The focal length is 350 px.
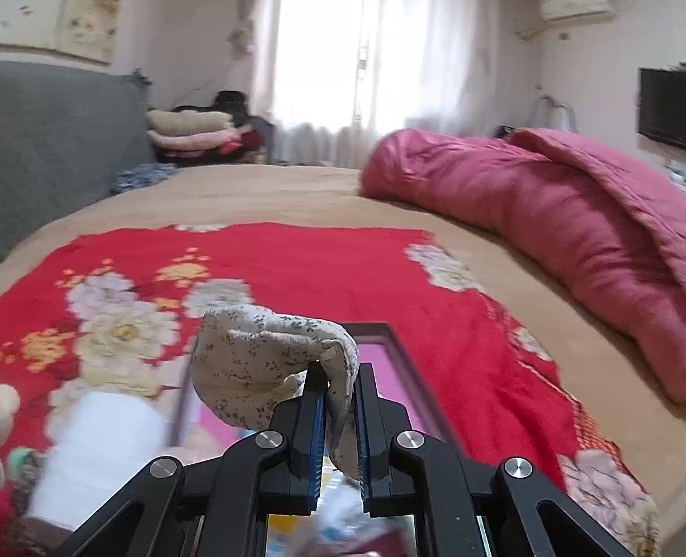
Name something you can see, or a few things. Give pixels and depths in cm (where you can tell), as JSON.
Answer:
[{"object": "rolled pink quilt", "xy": [573, 246], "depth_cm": 56.8}, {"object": "grey headboard", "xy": [3, 140]}, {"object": "beige speckled cloth", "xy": [260, 363], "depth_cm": 12.0}, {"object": "dark-framed tray", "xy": [394, 347], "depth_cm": 39.6}]

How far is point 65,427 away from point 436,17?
11.347 feet

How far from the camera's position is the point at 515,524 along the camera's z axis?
49mm

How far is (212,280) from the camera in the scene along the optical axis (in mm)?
549

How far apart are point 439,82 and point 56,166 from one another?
9.685 feet

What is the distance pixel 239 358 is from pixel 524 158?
97.2 centimetres

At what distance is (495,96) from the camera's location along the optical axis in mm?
2792

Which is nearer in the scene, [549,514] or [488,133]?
[549,514]

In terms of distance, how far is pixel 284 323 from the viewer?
121mm

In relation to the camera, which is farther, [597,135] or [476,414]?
[597,135]

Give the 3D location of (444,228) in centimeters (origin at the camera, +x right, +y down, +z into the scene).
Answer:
(28.6, -14.3, 94.3)

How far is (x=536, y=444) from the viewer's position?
0.267 m

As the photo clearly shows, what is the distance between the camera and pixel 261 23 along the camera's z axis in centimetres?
218.8

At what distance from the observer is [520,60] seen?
2.617 metres

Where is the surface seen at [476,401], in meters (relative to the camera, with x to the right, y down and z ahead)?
(0.139, 0.128, 0.325)

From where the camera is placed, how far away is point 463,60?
2.588 m

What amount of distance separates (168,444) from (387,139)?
3.790 feet
